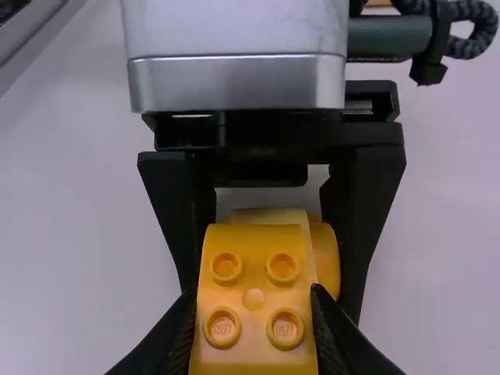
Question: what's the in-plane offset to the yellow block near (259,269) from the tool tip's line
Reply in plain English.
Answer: Approximately 2 mm to the right and 13 mm up.

